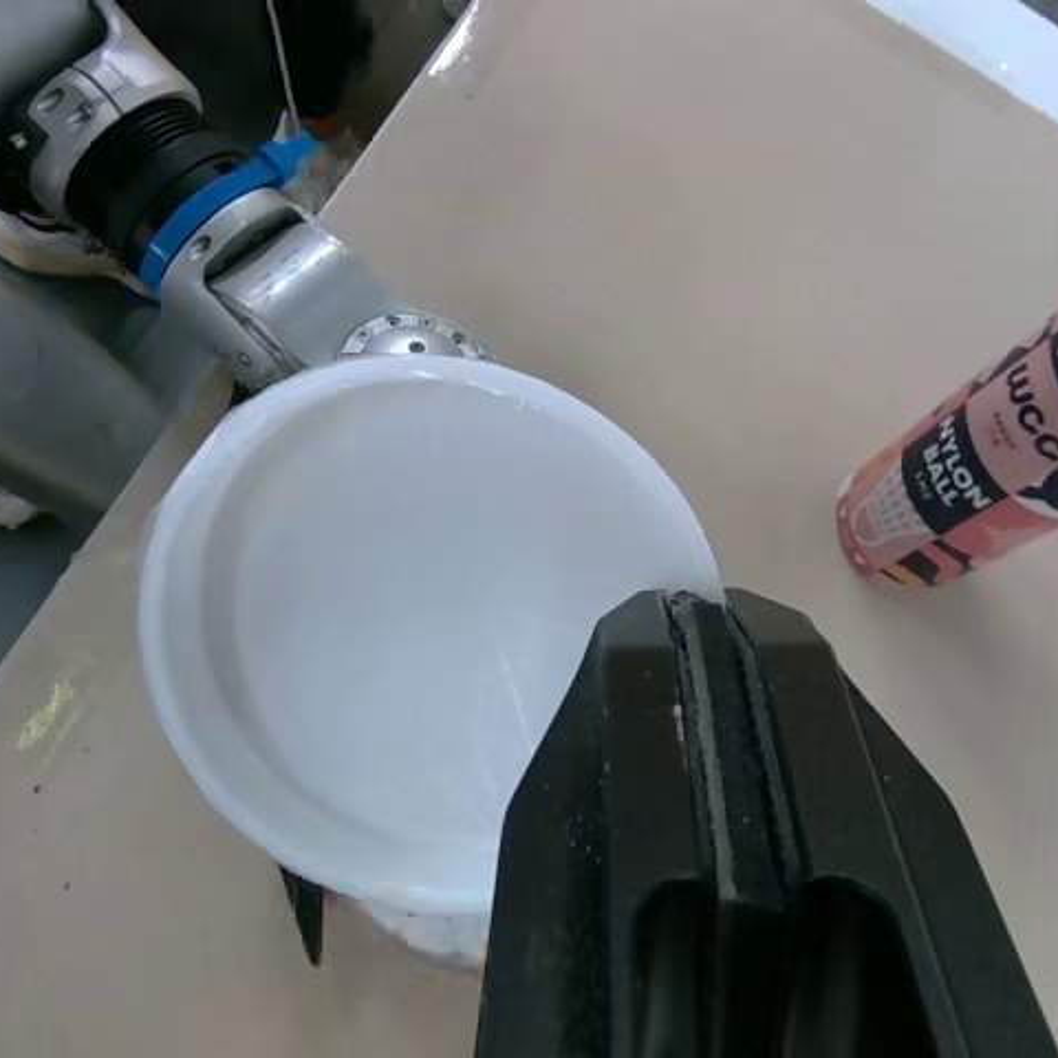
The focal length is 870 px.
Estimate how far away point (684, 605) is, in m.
0.084
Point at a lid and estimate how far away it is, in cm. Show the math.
Location: (397, 618)
Edge pixels: (249, 838), (549, 386)
Span in the image = sqrt((549 - 249)^2 + (838 - 386)^2) = 542 px
Physical span: about 6.5 cm
Distance from the camera = focal length * physical span / span in the image = 870 * 6.5 / 542 = 10.4 cm
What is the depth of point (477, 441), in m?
0.110
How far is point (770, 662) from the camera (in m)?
0.074
